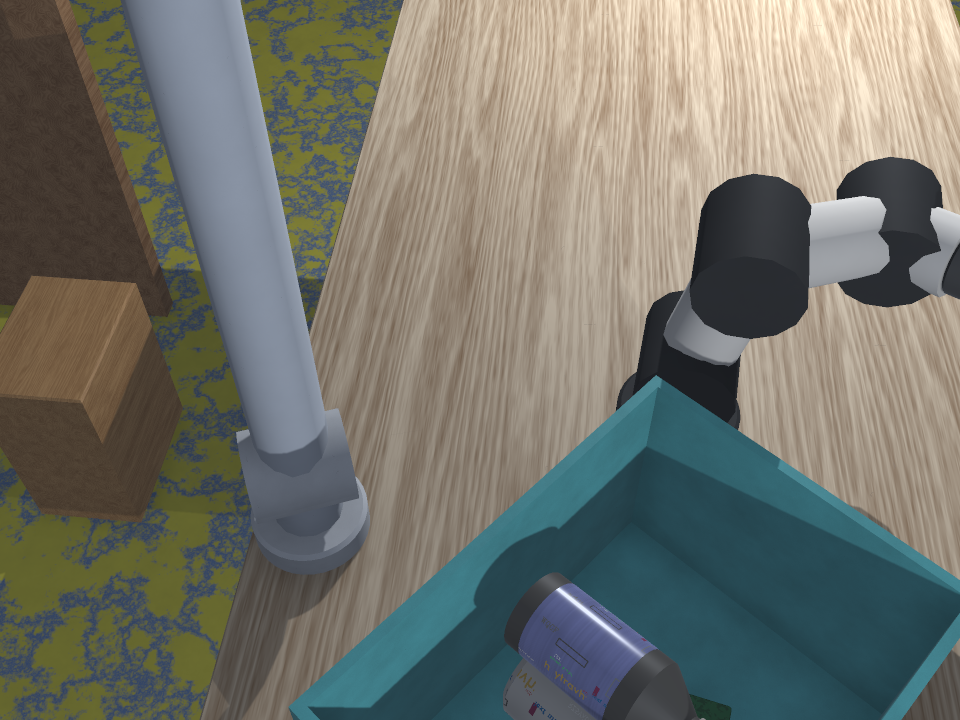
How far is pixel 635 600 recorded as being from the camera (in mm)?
976

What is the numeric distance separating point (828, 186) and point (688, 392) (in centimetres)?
53.3

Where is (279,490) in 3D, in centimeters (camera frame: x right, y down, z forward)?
(-17.8, 11.6, 90.9)

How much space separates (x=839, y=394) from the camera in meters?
1.138

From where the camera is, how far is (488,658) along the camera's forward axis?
929 millimetres

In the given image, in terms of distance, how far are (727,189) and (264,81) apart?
237.6 cm

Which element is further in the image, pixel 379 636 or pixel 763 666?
pixel 763 666

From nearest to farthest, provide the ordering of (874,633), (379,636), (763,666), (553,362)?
(379,636)
(874,633)
(763,666)
(553,362)

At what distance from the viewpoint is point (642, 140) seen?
4.691 feet

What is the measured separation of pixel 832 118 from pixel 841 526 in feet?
2.767

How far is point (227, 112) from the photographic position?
0.635 meters

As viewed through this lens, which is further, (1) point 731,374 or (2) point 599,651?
(1) point 731,374

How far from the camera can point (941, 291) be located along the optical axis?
0.962 m

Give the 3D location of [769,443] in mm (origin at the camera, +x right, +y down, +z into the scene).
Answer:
(309, 89, 1096)

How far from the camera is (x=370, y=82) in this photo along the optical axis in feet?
9.885

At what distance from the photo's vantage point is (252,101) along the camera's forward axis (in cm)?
65.0

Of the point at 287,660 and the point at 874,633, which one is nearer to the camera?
the point at 874,633

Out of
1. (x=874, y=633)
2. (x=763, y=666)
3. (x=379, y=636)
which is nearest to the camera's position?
(x=379, y=636)

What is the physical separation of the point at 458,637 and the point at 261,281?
0.331 meters

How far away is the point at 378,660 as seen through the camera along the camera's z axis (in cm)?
73.9

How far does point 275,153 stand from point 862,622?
89.81 inches

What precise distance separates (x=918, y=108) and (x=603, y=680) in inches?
43.05

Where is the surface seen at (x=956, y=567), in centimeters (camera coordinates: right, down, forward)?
(46.4, 20.2, 99.9)
